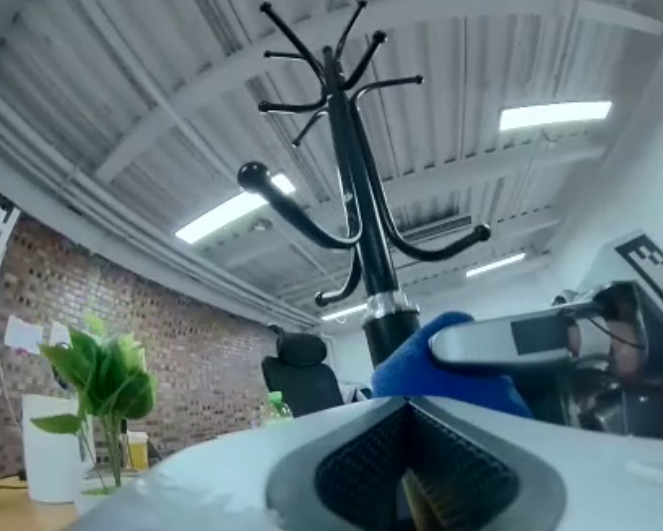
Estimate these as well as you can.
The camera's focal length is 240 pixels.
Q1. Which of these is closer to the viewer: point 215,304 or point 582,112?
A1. point 582,112

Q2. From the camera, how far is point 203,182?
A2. 2.41 meters

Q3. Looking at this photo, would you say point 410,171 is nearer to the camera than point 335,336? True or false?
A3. true

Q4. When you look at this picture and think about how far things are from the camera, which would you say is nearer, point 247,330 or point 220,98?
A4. point 220,98

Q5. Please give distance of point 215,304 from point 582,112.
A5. 4.85 meters

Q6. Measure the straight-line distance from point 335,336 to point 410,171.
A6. 4.25 meters

